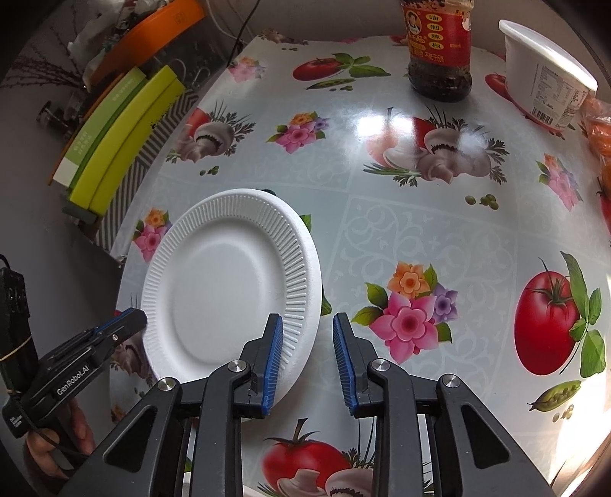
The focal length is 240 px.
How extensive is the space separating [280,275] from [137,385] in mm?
212

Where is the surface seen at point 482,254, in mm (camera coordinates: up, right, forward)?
(3, 108, 113)

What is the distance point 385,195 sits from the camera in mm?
147

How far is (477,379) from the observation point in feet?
0.308

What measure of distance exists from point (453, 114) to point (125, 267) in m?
0.358

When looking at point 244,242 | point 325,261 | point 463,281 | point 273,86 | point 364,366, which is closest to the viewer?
point 364,366

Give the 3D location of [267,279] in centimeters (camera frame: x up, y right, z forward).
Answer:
(-1.3, -2.4, 15.2)

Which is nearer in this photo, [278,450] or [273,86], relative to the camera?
[278,450]

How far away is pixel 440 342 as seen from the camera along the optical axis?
110 millimetres

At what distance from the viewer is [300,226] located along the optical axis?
5.65 inches

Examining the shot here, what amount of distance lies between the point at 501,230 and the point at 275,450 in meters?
0.208

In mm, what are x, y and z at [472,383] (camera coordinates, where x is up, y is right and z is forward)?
(-70, 95, 94)

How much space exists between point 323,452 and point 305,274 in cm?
11.4

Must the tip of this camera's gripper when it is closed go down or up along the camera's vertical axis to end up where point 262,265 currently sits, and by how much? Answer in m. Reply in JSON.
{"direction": "up", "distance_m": 0.033}

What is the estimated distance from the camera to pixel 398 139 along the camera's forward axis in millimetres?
157

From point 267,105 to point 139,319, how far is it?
26.1cm

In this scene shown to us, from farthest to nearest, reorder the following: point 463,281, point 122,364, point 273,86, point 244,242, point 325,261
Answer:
1. point 273,86
2. point 122,364
3. point 244,242
4. point 325,261
5. point 463,281

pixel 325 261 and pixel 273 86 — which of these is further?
pixel 273 86

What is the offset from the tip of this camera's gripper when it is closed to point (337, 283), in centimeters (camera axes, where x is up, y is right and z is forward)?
(2.2, 1.8, 1.2)

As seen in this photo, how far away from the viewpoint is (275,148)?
19.7 centimetres

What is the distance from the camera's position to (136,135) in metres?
0.262

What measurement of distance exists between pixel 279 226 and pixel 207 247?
0.071 meters

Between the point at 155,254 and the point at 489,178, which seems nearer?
the point at 489,178

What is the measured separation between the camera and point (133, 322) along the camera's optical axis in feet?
0.514

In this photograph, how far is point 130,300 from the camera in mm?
202

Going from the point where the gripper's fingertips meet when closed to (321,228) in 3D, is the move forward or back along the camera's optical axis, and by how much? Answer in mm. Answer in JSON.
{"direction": "forward", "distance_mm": 27}

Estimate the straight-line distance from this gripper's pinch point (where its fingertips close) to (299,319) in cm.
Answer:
0.7
